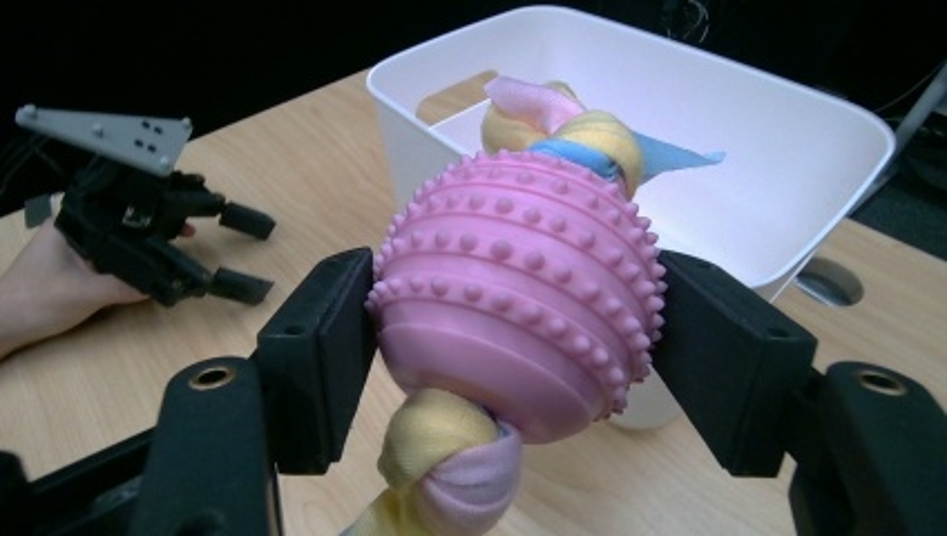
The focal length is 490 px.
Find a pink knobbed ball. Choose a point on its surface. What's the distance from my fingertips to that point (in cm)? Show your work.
Where the fingertips would meet: at (510, 305), depth ≈ 11.2 cm
Pink knobbed ball: at (514, 304), depth ≈ 7.5 cm
Ahead = object depth - fingertip depth = 7.5 - 11.2 = -3.7 cm
Right of the fingertips ≈ -0.2 cm
Down from the fingertips ≈ -0.3 cm
Distance = sqrt(ahead^2 + right^2 + down^2) = sqrt((-3.7)^2 + (-0.2)^2 + (-0.3)^2) = 3.7 cm
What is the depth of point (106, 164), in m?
0.286
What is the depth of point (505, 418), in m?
0.083
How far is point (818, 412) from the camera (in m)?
0.066
